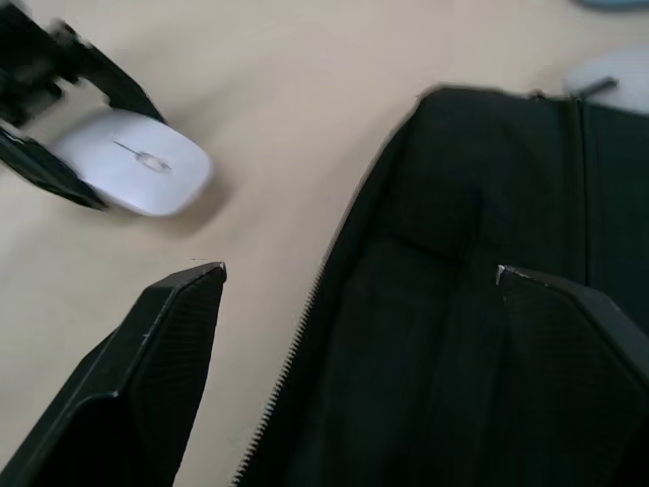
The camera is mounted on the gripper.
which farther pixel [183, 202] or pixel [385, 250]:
pixel [183, 202]
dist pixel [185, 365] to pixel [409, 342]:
10.1 centimeters
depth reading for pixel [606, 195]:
19.3 centimeters
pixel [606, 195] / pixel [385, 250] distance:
11.5 centimeters
